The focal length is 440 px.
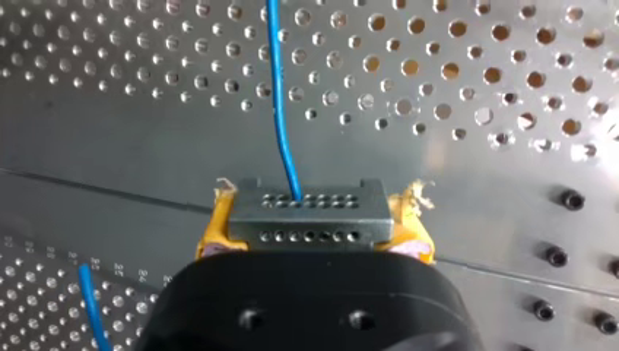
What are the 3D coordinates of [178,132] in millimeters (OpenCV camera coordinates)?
(-81, -30, 274)

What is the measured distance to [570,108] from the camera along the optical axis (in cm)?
21.1

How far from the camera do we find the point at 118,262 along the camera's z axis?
0.309 metres

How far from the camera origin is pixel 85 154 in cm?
29.7

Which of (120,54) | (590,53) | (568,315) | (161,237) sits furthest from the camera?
(161,237)

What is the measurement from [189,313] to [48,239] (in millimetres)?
301

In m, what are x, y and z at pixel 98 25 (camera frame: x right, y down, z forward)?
(-0.130, -0.096, 0.273)

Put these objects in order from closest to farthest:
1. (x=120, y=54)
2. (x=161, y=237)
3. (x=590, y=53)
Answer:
1. (x=590, y=53)
2. (x=120, y=54)
3. (x=161, y=237)

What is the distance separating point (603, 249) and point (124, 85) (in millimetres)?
286

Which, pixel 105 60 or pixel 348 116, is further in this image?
pixel 105 60

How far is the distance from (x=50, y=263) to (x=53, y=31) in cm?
16.7

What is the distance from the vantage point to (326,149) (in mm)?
249

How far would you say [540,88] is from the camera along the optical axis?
0.696 ft

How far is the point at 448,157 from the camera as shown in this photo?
231 mm

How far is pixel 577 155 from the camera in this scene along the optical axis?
214 mm

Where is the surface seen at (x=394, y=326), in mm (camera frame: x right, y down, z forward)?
(14, 24, 72)

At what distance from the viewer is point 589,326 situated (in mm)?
229

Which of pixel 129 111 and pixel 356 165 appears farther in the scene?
pixel 129 111

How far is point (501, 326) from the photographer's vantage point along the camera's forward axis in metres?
0.242

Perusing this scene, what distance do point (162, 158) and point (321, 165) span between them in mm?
106

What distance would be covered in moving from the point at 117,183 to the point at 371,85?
0.181m

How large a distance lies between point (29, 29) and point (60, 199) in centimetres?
11.5

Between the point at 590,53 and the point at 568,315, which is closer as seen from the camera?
the point at 590,53
